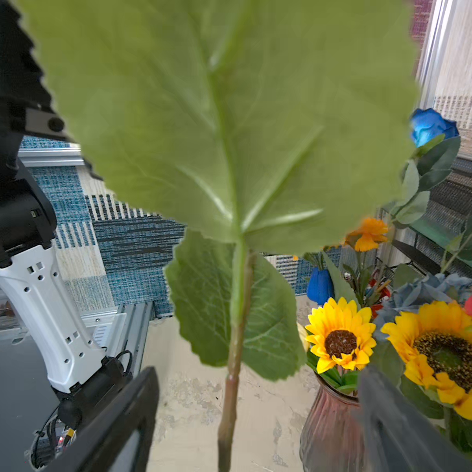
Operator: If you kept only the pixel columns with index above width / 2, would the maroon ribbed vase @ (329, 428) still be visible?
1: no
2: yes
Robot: 2
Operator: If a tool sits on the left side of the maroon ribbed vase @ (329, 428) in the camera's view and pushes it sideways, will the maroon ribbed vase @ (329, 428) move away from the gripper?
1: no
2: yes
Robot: 2
